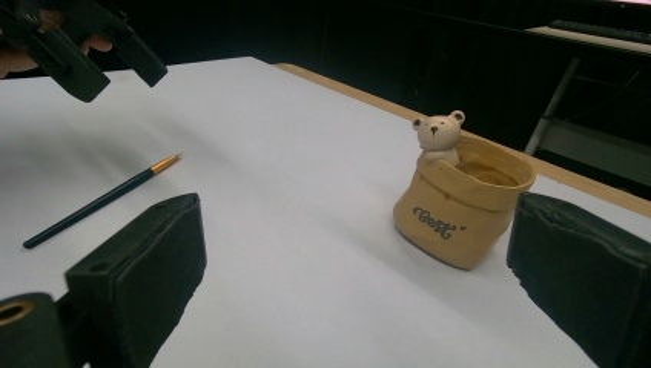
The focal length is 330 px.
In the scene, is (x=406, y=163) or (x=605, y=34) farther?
(x=605, y=34)

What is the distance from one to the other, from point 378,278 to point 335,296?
3.6cm

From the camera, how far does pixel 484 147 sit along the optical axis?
262mm

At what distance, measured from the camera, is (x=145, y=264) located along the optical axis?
0.064m

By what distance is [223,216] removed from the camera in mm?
272

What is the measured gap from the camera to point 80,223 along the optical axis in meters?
0.247

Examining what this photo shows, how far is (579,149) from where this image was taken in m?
1.473

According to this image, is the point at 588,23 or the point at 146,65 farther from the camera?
the point at 588,23

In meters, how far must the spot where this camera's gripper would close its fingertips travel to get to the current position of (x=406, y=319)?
0.133

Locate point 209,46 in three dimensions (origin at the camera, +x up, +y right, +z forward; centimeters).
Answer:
(52.4, -44.1, 127.0)

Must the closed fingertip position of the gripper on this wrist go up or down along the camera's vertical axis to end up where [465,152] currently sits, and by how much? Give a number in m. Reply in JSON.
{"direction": "up", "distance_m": 0.032}

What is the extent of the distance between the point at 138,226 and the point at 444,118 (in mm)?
201

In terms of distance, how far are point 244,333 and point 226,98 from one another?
37.7 centimetres

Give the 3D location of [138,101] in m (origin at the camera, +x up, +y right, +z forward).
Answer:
(0.110, -0.250, 0.445)

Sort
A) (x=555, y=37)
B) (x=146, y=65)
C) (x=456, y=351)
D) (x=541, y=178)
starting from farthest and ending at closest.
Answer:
(x=555, y=37) > (x=541, y=178) > (x=146, y=65) > (x=456, y=351)

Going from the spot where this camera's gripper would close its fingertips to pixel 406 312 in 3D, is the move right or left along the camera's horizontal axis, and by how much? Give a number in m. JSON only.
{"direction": "right", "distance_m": 0.043}

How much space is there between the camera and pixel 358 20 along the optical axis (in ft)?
4.940

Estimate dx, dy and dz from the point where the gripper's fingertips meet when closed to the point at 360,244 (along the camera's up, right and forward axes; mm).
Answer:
(-41, 19, 150)

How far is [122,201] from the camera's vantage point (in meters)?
0.274

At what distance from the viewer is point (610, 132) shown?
5.077ft

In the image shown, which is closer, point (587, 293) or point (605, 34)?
point (587, 293)

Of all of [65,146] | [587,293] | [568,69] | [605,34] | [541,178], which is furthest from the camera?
[568,69]

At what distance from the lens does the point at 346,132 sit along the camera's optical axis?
43.6cm

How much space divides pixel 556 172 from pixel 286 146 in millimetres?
368

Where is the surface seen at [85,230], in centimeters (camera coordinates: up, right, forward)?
(-3.4, -17.5, 24.2)

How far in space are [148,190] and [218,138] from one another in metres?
0.116

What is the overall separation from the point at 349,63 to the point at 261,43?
427 mm
